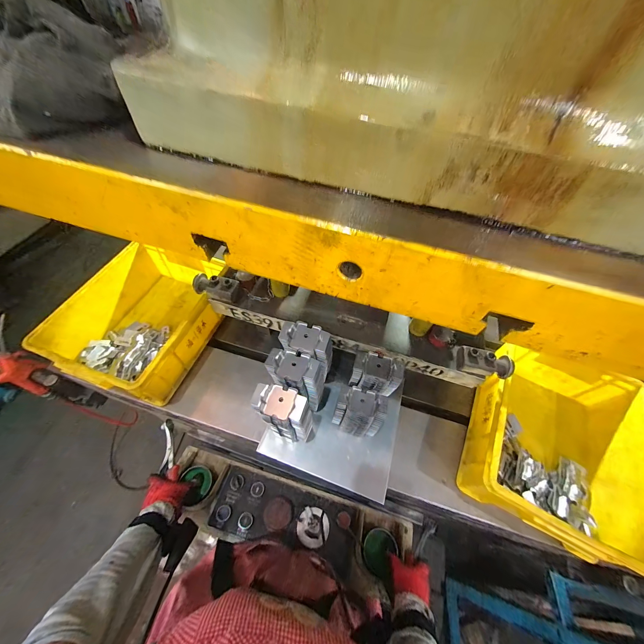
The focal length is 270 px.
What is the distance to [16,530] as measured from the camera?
1.30m

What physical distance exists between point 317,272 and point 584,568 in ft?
2.64

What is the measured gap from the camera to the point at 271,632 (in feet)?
0.71

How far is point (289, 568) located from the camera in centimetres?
40.8

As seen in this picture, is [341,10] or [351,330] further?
[351,330]

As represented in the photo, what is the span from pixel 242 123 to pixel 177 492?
2.076 feet

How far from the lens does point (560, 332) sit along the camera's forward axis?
242mm

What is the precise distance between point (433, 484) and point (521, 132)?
575 millimetres

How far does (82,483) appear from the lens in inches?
53.11

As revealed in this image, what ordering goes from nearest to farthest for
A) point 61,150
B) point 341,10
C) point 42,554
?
point 341,10
point 61,150
point 42,554

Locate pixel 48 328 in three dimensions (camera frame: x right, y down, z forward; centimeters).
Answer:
(-55.1, 1.4, 55.0)

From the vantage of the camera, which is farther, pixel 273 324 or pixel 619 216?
pixel 273 324

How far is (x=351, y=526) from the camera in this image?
593 millimetres

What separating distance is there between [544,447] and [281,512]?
1.937ft

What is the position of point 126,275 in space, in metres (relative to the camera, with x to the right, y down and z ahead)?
(-0.484, -0.115, 0.673)

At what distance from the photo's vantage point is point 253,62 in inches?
8.08

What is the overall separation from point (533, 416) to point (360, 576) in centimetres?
51.4

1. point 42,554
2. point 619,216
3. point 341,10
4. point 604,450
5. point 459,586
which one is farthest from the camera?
point 42,554

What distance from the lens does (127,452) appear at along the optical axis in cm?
144.5

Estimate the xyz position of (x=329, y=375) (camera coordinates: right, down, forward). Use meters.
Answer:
(0.018, 0.125, 0.634)

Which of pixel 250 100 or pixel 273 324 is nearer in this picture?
pixel 250 100

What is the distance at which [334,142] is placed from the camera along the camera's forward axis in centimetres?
22.3

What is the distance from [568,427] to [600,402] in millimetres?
86
